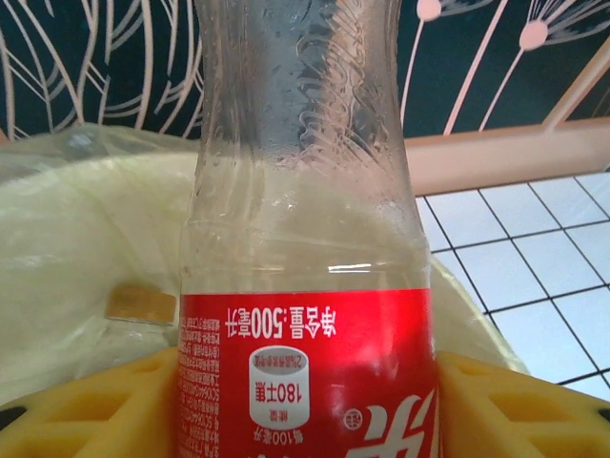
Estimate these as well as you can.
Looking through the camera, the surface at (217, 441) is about 0.063 meters away.
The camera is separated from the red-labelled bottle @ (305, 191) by 0.071 meters.
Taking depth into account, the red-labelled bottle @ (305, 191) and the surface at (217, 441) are 0.046 meters apart.
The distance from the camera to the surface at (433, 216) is 0.571 meters.
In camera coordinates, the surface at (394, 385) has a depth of 0.065 meters.
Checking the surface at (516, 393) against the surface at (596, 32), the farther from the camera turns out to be the surface at (596, 32).
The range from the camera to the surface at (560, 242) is 0.569 meters.
